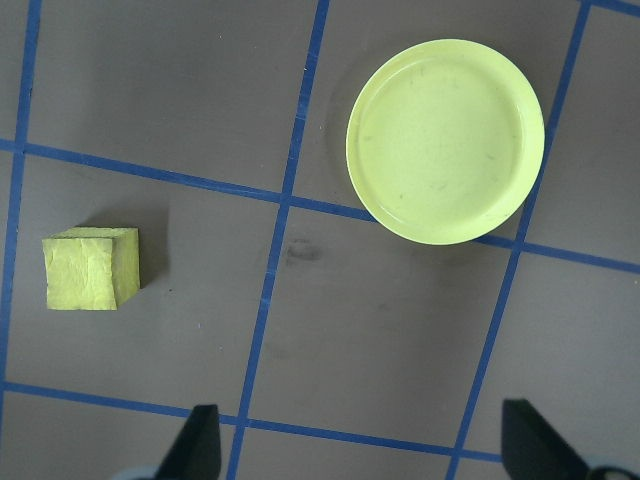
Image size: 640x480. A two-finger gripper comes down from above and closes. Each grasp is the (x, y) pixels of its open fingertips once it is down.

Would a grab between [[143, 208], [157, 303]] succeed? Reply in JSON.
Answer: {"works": false, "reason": "misses"}

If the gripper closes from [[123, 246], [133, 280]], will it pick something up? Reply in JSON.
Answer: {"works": false, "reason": "too_narrow"}

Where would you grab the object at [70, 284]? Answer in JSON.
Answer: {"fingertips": [[62, 224], [125, 306]]}

